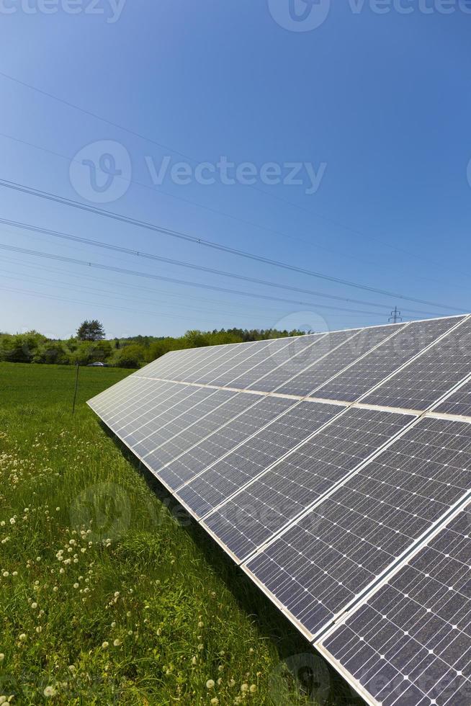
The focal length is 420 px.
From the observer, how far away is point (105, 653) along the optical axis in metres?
4.61

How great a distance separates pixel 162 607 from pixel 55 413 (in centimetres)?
1749

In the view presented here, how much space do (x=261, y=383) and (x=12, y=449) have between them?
8.60 meters

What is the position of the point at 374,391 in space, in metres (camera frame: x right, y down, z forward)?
(2.09, 0.58, 6.27)

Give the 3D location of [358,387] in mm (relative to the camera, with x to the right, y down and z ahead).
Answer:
(1986, 553, 6742)

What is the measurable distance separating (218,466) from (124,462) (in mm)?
6038

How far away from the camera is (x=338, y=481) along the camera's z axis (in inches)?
181

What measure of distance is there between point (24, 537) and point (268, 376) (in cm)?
579

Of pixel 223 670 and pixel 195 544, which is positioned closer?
pixel 223 670

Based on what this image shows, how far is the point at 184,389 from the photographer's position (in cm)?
1245

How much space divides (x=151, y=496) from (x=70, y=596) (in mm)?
3380

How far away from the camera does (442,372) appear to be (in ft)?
19.1

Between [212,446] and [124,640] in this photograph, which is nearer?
[124,640]

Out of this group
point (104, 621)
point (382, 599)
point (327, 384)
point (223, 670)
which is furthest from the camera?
point (327, 384)

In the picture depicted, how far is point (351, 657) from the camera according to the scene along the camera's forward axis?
9.39ft

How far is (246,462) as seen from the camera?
6.05m

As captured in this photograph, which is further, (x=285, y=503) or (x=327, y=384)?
(x=327, y=384)

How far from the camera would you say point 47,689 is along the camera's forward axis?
13.1ft

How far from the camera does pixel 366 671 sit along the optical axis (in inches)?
108

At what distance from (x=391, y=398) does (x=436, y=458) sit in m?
1.69

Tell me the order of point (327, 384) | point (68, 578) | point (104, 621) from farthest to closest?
point (327, 384)
point (68, 578)
point (104, 621)

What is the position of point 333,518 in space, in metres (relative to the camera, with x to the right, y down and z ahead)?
(0.98, 1.64, 4.15)

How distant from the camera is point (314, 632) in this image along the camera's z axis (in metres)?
3.13
